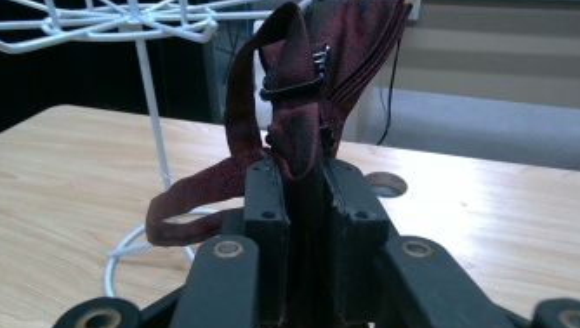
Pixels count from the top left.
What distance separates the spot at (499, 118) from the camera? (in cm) About 190.8 centimetres
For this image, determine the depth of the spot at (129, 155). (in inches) About 18.8 inches
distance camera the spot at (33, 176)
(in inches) About 17.3 inches
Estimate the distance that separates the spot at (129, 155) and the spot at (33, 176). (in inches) About 4.4 inches
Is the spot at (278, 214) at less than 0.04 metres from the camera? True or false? False
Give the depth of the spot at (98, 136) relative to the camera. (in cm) About 52.1 centimetres
